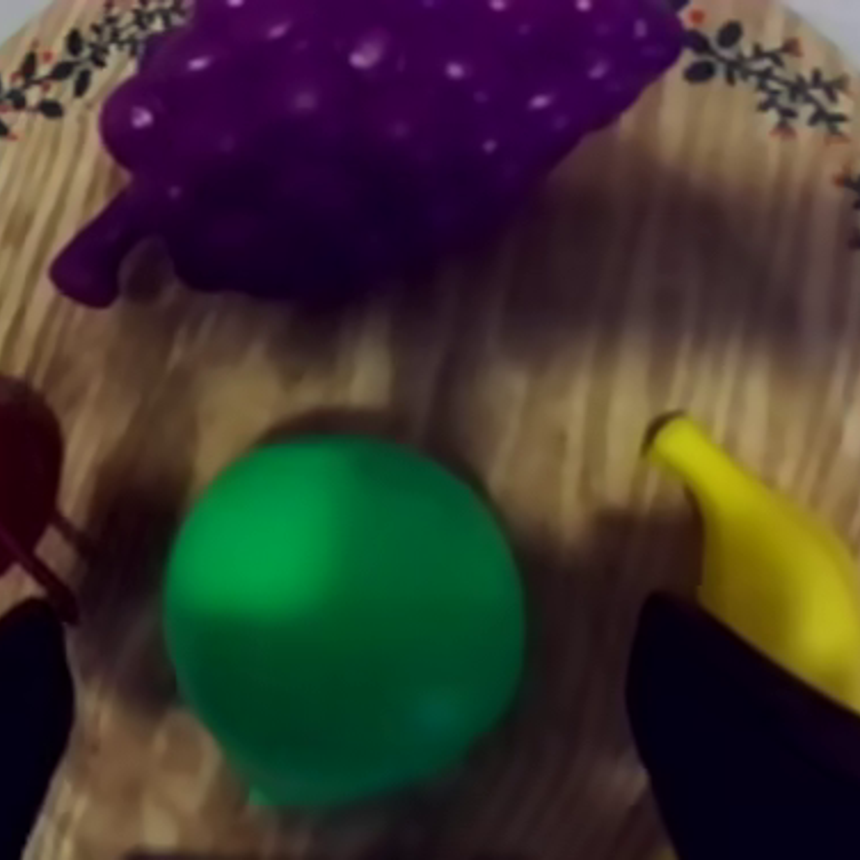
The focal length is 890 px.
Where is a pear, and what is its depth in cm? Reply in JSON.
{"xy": [344, 600], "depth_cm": 13.4}
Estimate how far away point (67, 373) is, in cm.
19.9
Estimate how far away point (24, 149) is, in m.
0.195
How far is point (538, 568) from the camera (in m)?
0.181
